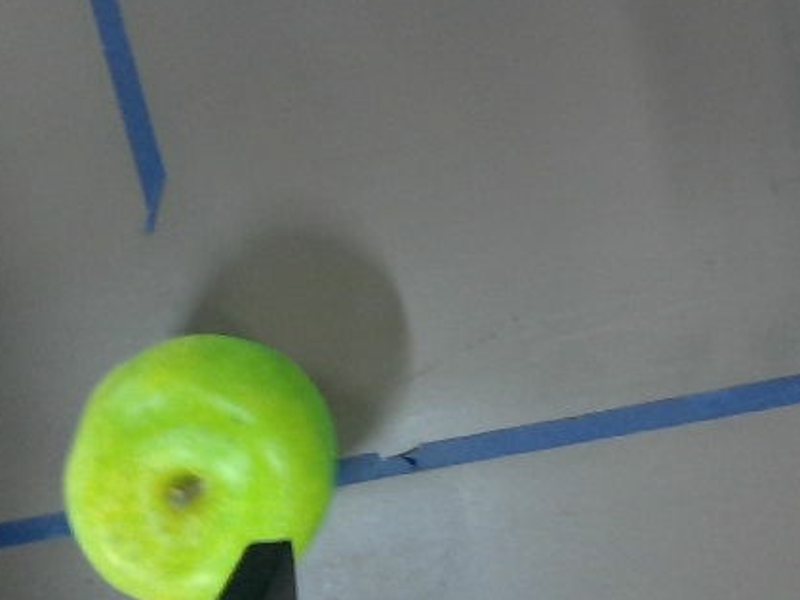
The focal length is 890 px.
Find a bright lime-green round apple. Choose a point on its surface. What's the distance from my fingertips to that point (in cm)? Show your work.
Where the fingertips would meet: at (558, 555), depth ~ 16.0 cm
Bright lime-green round apple: at (204, 456), depth ~ 27.4 cm
Ahead = object depth - fingertip depth = 27.4 - 16.0 = 11.4 cm
Right of the fingertips ~ -10.1 cm
Down from the fingertips ~ 1.0 cm
Total distance = sqrt(ahead**2 + right**2 + down**2) = sqrt(11.4**2 + (-10.1)**2 + 1.0**2) = 15.3 cm
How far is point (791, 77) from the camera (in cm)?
28.1
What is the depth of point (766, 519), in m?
0.303
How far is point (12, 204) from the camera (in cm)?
31.7
